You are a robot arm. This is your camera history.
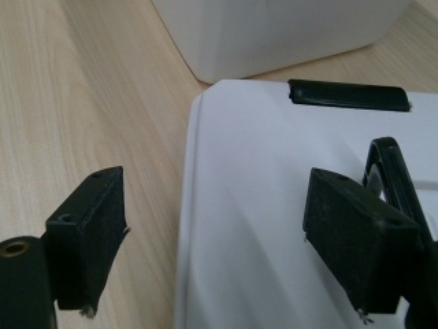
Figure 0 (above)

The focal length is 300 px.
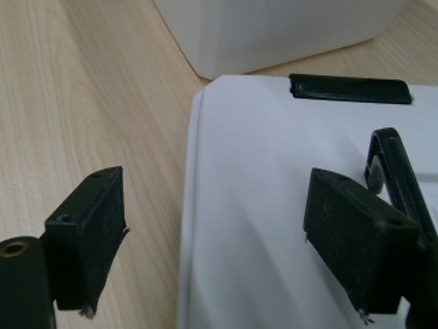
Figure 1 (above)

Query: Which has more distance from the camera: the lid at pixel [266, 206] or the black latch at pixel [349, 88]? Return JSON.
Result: {"result": "black latch"}
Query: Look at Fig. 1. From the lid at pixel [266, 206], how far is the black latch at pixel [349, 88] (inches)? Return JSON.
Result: {"result_in": 3.5}
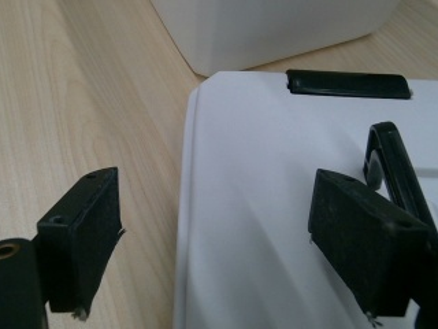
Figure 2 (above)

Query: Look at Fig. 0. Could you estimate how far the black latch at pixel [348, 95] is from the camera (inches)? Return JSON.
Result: {"result_in": 6.6}
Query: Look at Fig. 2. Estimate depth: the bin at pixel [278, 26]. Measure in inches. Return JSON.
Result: {"result_in": 6.9}
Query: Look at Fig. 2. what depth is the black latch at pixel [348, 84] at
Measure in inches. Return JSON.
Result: {"result_in": 6.5}
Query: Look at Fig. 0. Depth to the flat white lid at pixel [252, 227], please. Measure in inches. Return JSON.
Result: {"result_in": 5.2}
